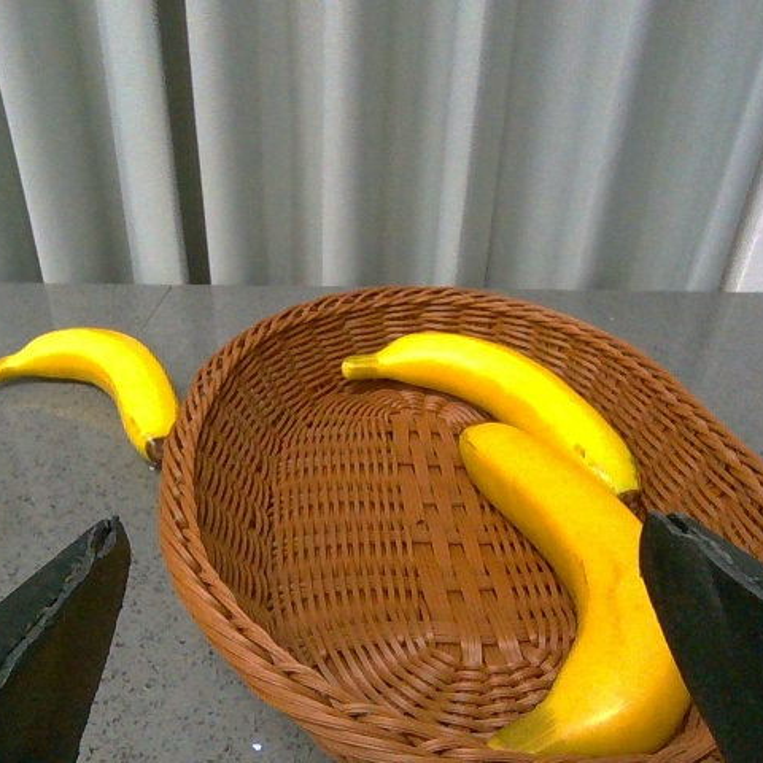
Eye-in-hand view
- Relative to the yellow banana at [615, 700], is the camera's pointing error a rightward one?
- no
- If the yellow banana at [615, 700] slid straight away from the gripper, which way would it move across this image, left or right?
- right
